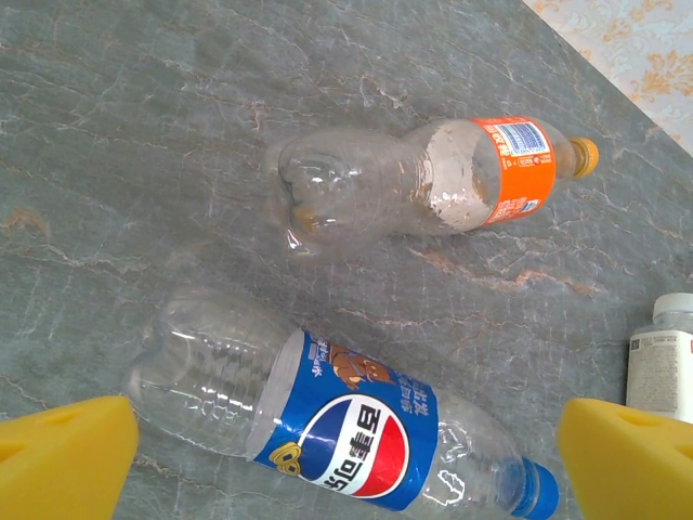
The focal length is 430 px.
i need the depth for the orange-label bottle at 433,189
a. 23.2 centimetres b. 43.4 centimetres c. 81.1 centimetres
a.
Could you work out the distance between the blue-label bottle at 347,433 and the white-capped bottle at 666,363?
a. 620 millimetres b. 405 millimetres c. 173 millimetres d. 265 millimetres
d.
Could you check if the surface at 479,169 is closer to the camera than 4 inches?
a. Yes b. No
b.
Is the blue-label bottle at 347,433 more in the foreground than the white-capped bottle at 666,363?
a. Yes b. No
a.
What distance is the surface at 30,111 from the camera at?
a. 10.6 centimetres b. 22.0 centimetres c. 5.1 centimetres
b.
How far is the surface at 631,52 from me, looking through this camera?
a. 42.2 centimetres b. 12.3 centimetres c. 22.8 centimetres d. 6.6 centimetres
a.
